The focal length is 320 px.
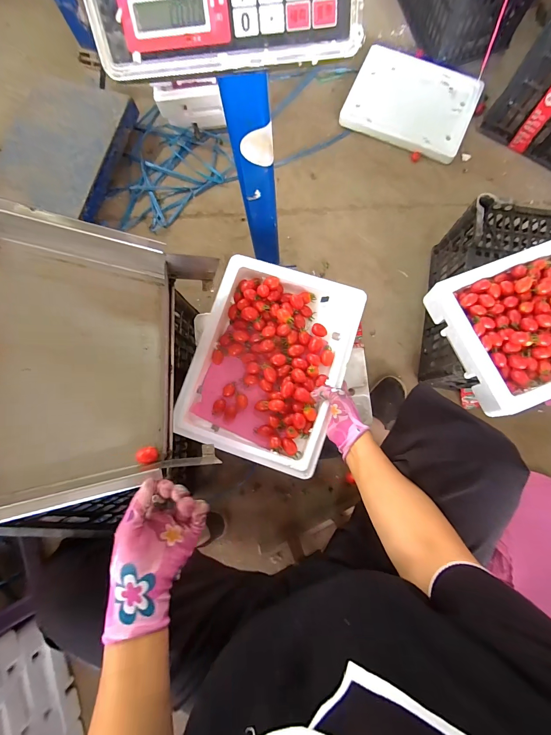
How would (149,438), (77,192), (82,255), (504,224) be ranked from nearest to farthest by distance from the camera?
(82,255), (149,438), (504,224), (77,192)

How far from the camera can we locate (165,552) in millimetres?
345

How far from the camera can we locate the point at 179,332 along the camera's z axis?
2.346 ft

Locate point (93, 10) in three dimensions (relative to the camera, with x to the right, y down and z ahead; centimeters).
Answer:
(-15.9, -31.1, 27.5)

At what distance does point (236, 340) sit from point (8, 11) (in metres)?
1.478

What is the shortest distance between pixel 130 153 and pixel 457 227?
0.923 m

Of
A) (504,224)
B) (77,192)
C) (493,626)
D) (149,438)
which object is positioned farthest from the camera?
(77,192)

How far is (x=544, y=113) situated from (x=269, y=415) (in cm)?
99.1

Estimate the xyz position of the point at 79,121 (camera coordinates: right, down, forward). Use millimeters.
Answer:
(-527, -660, 848)

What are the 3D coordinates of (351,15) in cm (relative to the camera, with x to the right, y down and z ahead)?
(6.7, -30.9, 27.6)

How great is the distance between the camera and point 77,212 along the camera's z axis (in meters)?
0.836

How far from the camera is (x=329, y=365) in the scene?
0.581 m

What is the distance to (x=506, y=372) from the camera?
0.569 metres

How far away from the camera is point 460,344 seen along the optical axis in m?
0.577

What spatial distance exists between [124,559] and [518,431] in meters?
0.915

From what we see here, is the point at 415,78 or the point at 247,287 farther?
the point at 415,78

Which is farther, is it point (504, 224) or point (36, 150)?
point (36, 150)

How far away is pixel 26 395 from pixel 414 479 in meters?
0.569

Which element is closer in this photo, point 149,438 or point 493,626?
point 493,626

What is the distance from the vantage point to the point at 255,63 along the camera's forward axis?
0.295 meters

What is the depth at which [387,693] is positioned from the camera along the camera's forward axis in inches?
8.45

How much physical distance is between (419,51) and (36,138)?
111.0cm

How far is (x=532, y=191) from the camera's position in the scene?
2.915 ft
